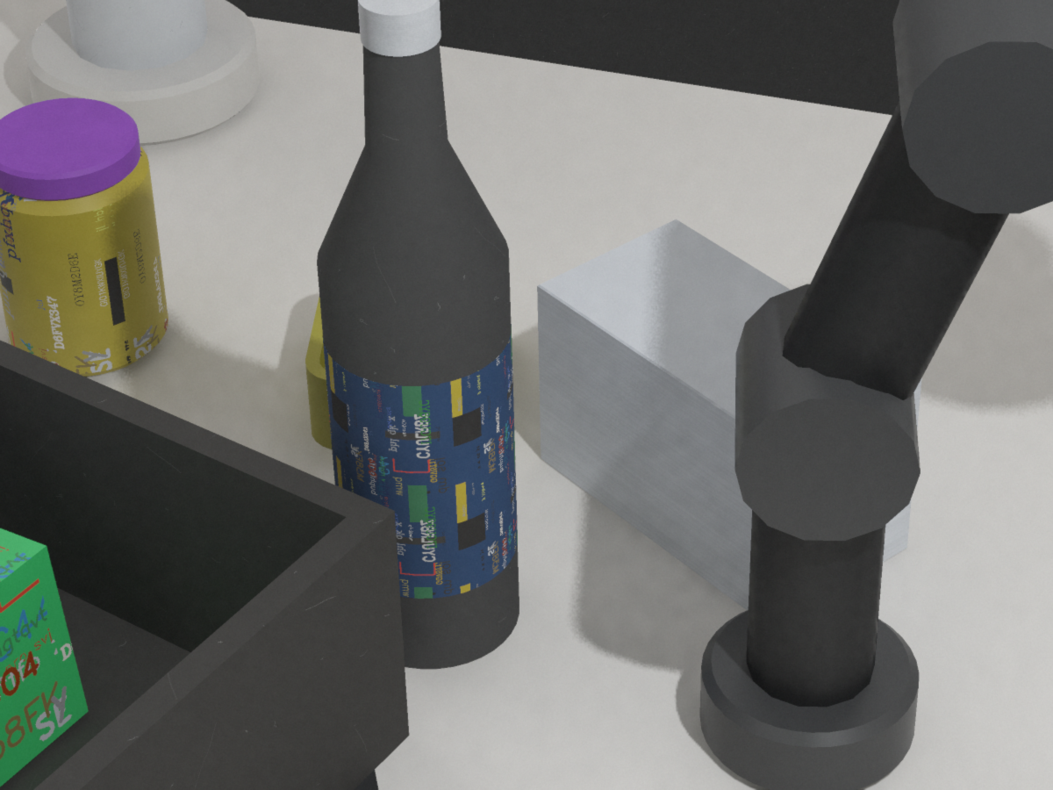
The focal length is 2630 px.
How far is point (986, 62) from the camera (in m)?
0.853
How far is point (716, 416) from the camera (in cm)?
110.1
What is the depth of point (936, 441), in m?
1.237
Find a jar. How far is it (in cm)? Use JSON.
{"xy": [79, 236], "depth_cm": 123.7}
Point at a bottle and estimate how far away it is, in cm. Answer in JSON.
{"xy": [424, 350], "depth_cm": 101.8}
